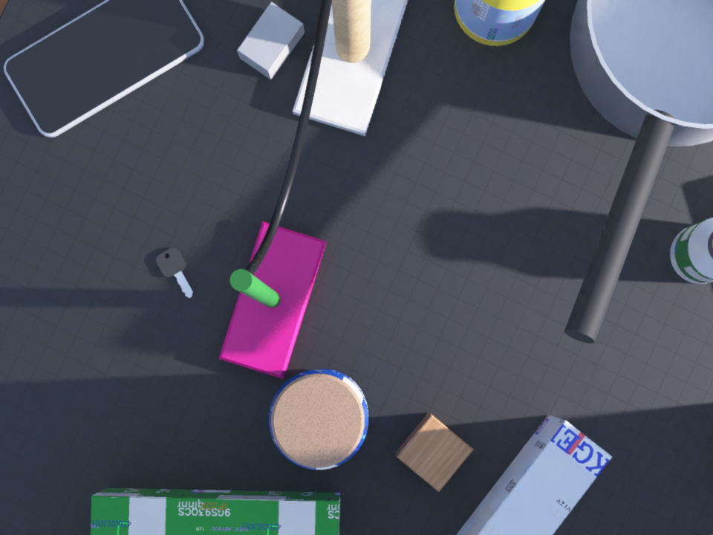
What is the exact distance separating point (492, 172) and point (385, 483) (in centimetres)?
25.2

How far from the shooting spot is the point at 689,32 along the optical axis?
3.362ft

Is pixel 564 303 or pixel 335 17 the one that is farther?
pixel 564 303

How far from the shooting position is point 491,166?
1.02m

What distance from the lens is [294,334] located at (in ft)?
3.28

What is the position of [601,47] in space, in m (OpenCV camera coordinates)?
(0.189, -0.170, 1.024)

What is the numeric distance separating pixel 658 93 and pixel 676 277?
14.2 centimetres

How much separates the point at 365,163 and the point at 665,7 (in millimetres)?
262

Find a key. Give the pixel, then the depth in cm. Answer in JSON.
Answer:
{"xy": [174, 268], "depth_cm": 101.5}

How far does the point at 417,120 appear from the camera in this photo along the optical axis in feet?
3.36

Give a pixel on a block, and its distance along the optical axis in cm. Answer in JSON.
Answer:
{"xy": [271, 40], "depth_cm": 100.1}

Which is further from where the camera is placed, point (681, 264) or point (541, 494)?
point (681, 264)

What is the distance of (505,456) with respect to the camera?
1.01m

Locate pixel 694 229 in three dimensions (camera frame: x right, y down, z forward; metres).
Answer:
(0.245, -0.028, 0.963)

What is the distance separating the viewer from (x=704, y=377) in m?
1.01

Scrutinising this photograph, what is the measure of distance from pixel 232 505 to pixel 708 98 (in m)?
0.47

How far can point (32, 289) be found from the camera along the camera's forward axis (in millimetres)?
1018

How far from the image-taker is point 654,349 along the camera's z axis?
1012 mm

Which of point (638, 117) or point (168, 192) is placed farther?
point (168, 192)
